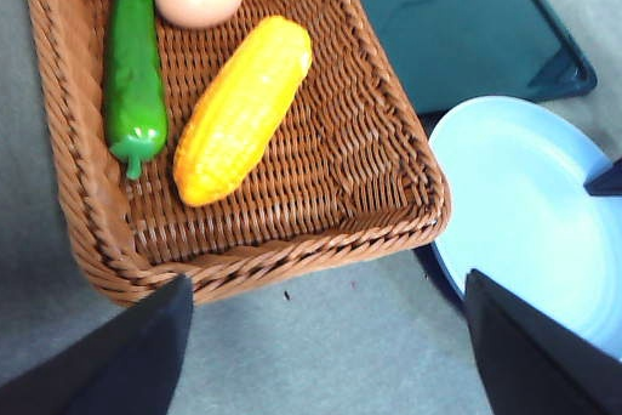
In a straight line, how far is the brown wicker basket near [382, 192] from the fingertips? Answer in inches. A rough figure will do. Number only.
9

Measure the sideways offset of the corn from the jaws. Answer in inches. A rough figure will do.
left 2

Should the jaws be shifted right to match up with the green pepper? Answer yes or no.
No.

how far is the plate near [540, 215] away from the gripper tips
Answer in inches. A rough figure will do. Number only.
14

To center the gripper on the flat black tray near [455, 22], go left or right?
right

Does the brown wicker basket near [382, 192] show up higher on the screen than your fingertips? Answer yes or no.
Yes.

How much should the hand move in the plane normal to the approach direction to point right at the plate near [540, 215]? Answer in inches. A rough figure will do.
right 6; down 5

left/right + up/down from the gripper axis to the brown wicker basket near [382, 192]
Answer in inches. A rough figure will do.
right 1; down 3

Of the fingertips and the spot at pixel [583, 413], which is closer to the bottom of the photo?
The spot at pixel [583, 413].

